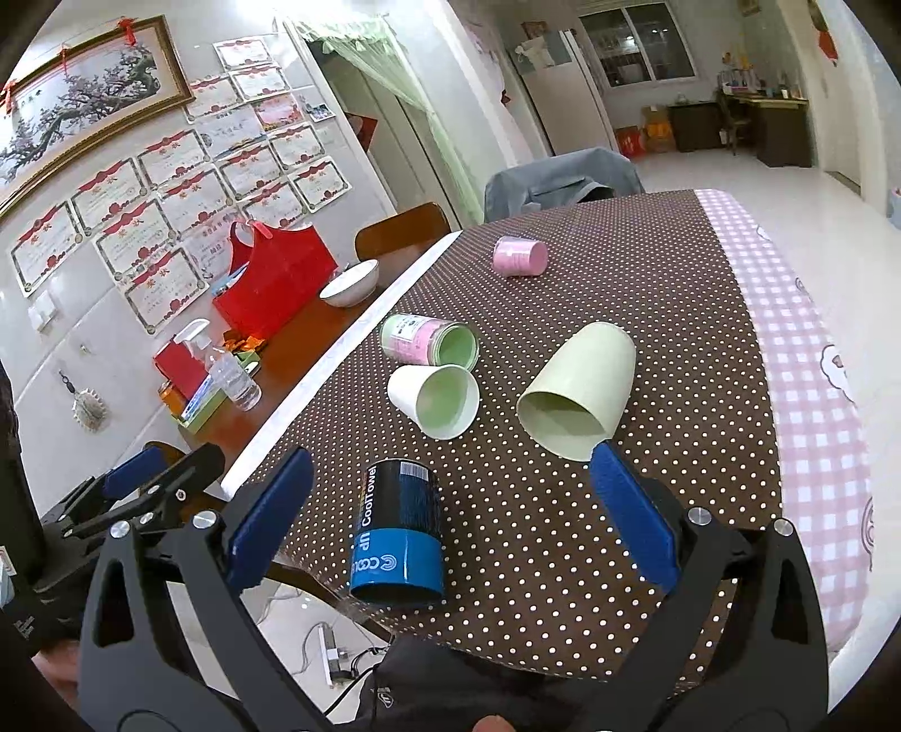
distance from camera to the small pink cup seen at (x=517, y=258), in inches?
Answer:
around 20.3 in
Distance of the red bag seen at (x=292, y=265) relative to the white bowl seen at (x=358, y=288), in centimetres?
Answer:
around 40.7 cm
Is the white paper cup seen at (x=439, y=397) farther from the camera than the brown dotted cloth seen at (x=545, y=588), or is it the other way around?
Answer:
the white paper cup
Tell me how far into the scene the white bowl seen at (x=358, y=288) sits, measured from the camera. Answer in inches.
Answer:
around 30.9 in
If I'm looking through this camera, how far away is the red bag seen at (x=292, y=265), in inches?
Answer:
around 40.4 in
